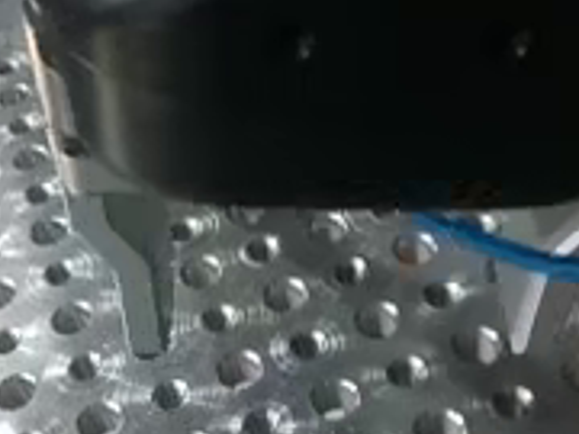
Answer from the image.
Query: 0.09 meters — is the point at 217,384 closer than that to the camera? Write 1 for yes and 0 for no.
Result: 0
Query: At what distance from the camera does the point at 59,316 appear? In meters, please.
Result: About 0.20 meters
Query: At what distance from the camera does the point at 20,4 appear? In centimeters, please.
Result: About 29 centimeters
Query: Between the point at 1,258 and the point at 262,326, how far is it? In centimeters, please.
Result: About 7 centimeters
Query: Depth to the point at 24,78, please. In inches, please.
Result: About 10 inches
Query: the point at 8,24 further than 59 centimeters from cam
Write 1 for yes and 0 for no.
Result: 0
